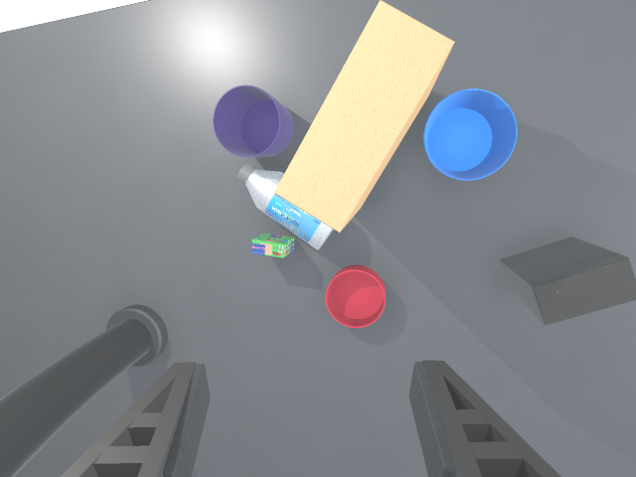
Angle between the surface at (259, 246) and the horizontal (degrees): 1
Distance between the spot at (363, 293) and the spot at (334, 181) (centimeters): 27.5
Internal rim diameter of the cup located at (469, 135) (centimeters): 9.3
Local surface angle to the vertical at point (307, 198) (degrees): 90
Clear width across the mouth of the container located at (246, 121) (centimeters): 7.7
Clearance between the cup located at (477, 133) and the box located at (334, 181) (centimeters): 1.3
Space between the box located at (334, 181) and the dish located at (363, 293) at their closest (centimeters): 7.6
